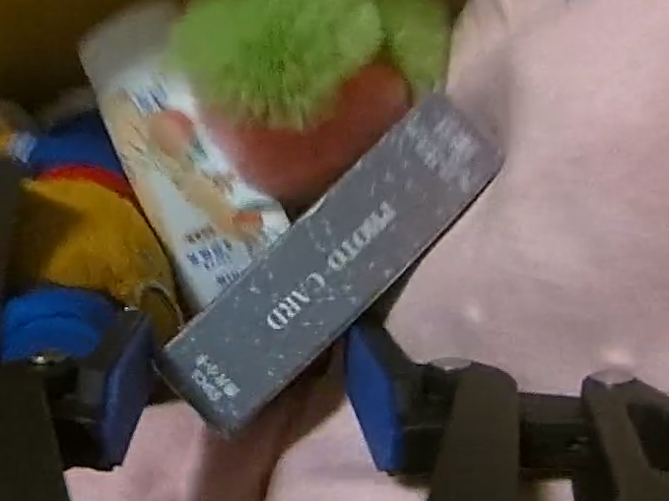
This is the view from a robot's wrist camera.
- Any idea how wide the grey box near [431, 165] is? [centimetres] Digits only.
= 2.0
